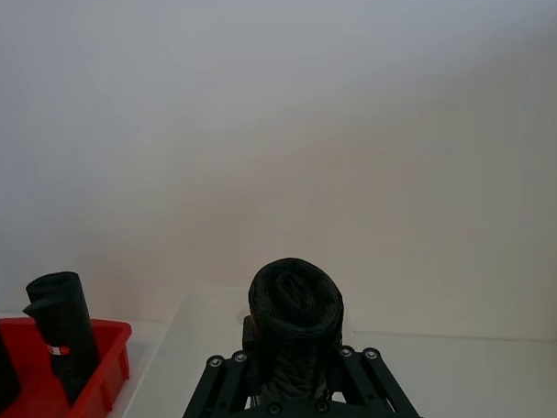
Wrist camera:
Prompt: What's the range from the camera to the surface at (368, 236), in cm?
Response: 48.6

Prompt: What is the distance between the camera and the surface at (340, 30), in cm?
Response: 39.8

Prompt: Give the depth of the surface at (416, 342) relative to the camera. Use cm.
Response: 52.2

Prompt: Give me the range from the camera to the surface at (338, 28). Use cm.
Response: 39.8

